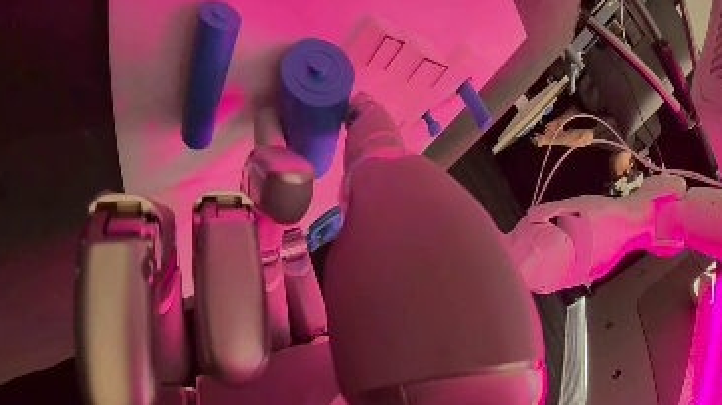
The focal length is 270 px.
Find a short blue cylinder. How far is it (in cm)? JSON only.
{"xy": [219, 26], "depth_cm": 6.9}
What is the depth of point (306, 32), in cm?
10.8
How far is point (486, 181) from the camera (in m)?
2.06
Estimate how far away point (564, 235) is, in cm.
28.7
